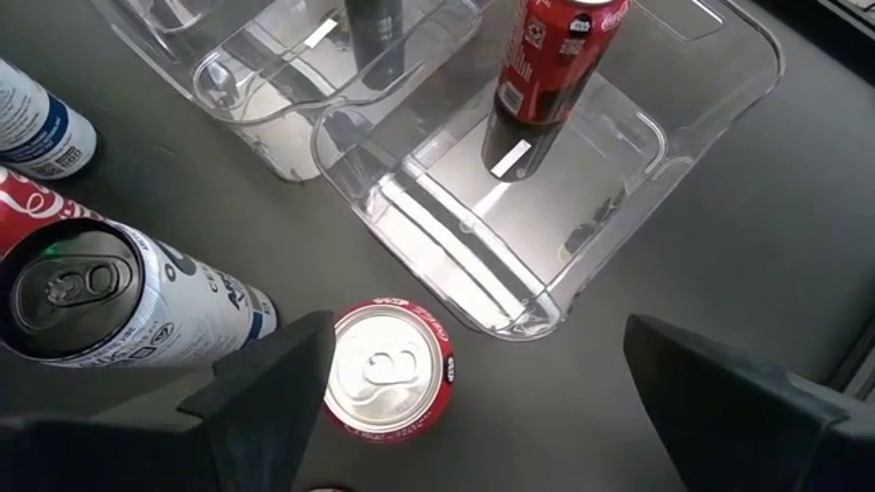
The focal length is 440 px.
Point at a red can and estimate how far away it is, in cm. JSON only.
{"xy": [387, 372], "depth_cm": 19.2}
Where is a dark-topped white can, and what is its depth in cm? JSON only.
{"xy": [101, 308], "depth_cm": 16.2}
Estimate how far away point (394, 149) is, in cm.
35.9
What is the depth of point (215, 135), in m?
0.354
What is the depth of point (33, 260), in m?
0.166
